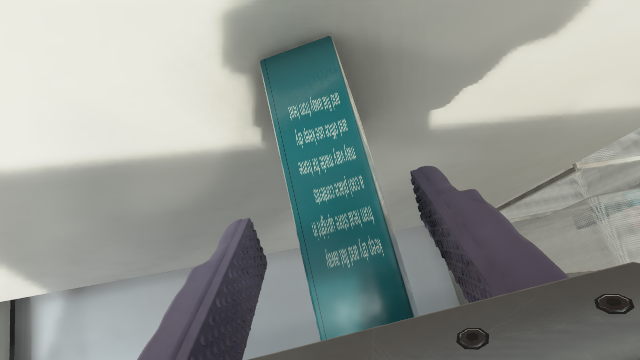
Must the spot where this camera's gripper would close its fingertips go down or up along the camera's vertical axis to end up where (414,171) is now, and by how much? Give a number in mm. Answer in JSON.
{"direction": "up", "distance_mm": 20}

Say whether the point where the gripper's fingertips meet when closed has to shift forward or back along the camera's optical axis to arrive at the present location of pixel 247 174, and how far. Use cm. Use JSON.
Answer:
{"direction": "forward", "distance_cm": 8.6}

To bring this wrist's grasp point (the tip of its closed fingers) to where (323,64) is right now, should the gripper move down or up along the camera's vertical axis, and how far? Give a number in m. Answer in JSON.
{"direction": "up", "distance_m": 0.060}

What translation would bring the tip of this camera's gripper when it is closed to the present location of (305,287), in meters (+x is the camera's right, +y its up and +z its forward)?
(-0.026, -0.126, 0.380)

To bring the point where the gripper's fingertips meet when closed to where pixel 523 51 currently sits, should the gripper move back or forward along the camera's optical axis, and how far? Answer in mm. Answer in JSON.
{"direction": "forward", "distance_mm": 23}

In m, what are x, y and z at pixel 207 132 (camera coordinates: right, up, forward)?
(-0.056, 0.024, 0.210)

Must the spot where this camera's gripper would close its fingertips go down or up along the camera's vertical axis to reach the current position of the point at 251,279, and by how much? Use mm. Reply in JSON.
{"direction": "down", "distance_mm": 21}

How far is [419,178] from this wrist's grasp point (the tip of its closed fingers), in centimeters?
4.1

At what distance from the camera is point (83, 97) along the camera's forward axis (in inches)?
6.42

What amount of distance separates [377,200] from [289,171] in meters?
0.033

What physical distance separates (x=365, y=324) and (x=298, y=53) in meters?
0.101

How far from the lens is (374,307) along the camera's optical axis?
130 millimetres

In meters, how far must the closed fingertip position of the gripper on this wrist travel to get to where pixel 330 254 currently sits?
0.048

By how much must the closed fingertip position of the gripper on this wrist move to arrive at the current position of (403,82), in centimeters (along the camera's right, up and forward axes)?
(3.4, 6.5, 2.4)

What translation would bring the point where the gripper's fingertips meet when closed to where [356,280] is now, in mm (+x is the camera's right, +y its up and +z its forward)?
(4, -15, -51)

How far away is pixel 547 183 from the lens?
37.67 inches

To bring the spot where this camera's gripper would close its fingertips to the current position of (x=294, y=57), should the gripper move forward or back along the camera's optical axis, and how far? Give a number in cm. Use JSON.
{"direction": "back", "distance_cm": 2.2}

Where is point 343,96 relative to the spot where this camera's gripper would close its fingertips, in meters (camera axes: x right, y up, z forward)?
(0.001, 0.047, -0.032)

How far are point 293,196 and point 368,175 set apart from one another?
2.7cm

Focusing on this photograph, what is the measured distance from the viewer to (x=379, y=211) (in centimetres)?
13.8
